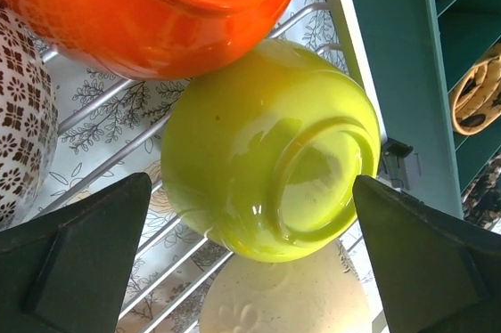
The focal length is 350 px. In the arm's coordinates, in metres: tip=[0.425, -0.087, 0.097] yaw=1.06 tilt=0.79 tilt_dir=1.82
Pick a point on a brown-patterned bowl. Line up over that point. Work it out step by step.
Brown-patterned bowl: at (3, 102)
Where the gripper would land: (250, 183)
Gap right in the image ≈ -0.078 m
Gap up in the image ≈ 0.048 m
Image right, in the arm's axes = (cos(yaw), sin(yaw)) = (cos(1.06), sin(1.06)) = (0.489, 0.872)
Image up, in the arm's axes = (-sin(yaw), cos(yaw)) = (-0.872, 0.489)
Move = gap right × image right + gap up × image up = -0.078 × (0.489, 0.872) + 0.048 × (-0.872, 0.489) = (-0.080, -0.045) m
New position = tip + move = (0.425, -0.087) + (-0.080, -0.045) = (0.345, -0.132) m
Length of the move = √((-0.080)² + (-0.045)²) = 0.092 m
Lined up already (within 0.02 m)? 0.092 ≥ 0.02, so no
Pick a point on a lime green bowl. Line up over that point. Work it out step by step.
Lime green bowl: at (270, 156)
Where the gripper would land: (250, 183)
Gap right in the image ≈ -0.001 m
Gap up in the image ≈ 0.019 m
Image right, in the arm's axes = (cos(yaw), sin(yaw)) = (cos(1.06), sin(1.06)) = (0.489, 0.872)
Image up, in the arm's axes = (-sin(yaw), cos(yaw)) = (-0.872, 0.489)
Move = gap right × image right + gap up × image up = -0.001 × (0.489, 0.872) + 0.019 × (-0.872, 0.489) = (-0.017, 0.008) m
New position = tip + move = (0.425, -0.087) + (-0.017, 0.008) = (0.408, -0.079) m
Length of the move = √((-0.017)² + 0.008²) = 0.019 m
Lined up already (within 0.02 m)? 0.019 < 0.02, so yes
